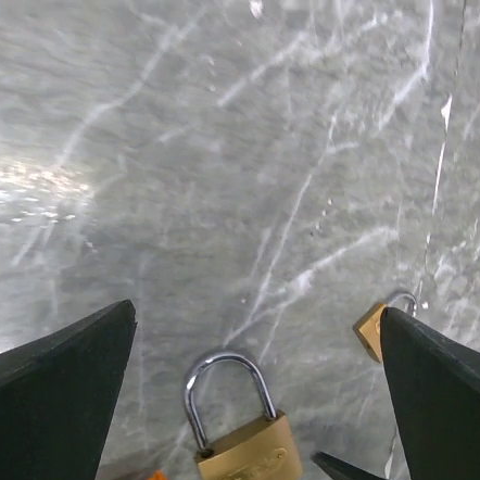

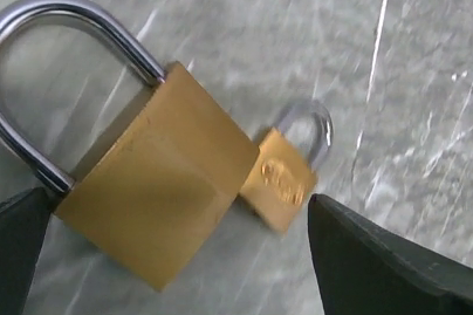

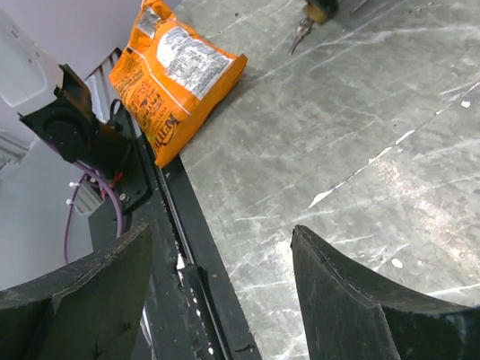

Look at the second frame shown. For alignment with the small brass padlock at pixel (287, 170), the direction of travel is right.
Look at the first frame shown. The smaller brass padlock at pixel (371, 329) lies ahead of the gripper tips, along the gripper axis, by 85 mm.
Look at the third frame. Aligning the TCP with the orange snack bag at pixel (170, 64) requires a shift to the left.
